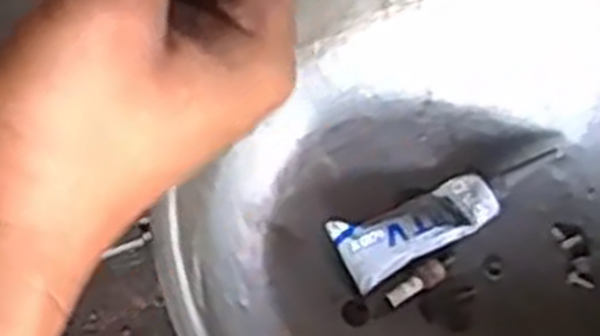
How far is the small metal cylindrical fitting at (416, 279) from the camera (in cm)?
65.3
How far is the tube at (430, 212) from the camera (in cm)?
66.6
